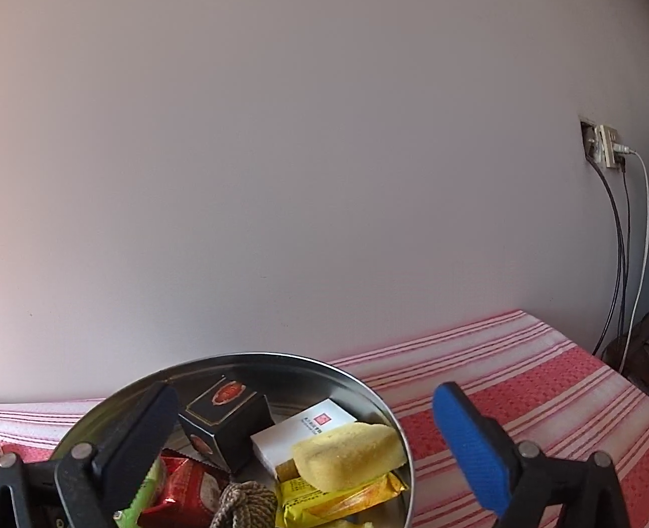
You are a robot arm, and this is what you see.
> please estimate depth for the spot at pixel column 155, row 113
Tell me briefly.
Looks like 0.260 m.
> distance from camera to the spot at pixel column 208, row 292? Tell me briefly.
0.316 m or so.
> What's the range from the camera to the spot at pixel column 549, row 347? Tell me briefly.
Close to 0.292 m.
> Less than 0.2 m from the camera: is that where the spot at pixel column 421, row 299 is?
No
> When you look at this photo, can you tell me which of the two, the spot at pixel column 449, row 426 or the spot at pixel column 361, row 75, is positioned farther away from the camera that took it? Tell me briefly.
The spot at pixel column 361, row 75 lies farther out.
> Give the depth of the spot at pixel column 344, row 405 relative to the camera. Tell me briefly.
Somewhere near 0.235 m.
